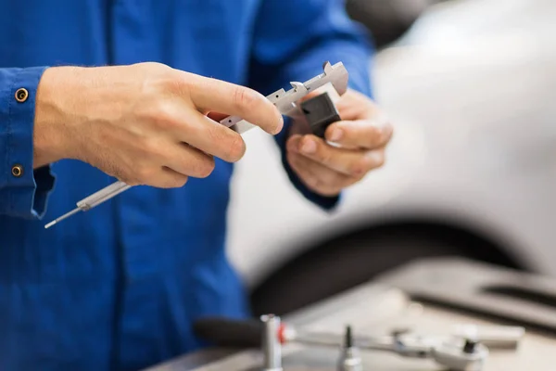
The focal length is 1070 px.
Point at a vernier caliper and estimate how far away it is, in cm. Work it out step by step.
Pixel: (239, 126)
Edge pixels: (44, 226), (345, 70)
Apparent size = √((345 - 44)² + (226 - 70)²) = 339 px
Physical size ≈ 23.0 cm
Depth = focal length · physical size / apparent size = 1070 · 23.0 / 339 = 72.6 cm
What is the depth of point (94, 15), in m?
0.861
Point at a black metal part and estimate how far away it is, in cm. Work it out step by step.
Pixel: (320, 113)
Edge pixels: (319, 95), (322, 137)
Apparent size = √((322 - 319)² + (137 - 95)²) = 42 px
Physical size ≈ 3.1 cm
Depth = focal length · physical size / apparent size = 1070 · 3.1 / 42 = 79.0 cm
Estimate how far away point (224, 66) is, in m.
0.948
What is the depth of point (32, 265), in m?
0.882
